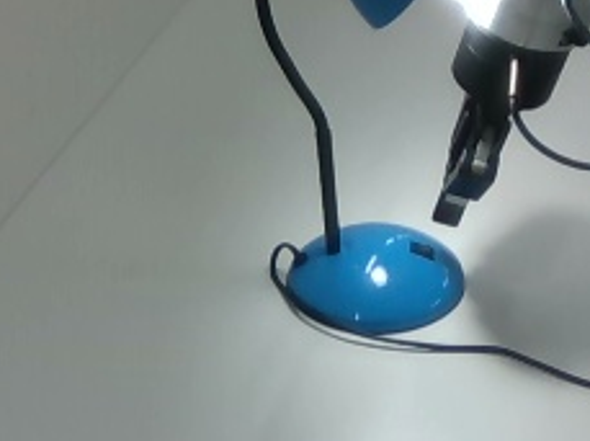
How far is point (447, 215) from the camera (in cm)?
120.1
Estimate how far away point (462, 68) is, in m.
1.108
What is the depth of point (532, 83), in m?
1.091
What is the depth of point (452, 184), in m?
1.146
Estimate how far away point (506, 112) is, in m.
1.105
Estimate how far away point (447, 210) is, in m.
1.196
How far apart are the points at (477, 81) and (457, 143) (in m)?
0.064
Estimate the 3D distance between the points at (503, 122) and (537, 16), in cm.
9.0
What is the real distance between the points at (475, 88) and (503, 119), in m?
0.030
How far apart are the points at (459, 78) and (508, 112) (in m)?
0.042
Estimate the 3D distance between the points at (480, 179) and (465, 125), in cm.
4.6
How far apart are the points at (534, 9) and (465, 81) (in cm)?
8.3
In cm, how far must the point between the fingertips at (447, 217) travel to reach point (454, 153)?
7.3
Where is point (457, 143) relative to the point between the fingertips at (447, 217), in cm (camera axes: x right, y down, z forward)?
-0.4, -5.0, -6.5
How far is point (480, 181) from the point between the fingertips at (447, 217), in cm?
9.5
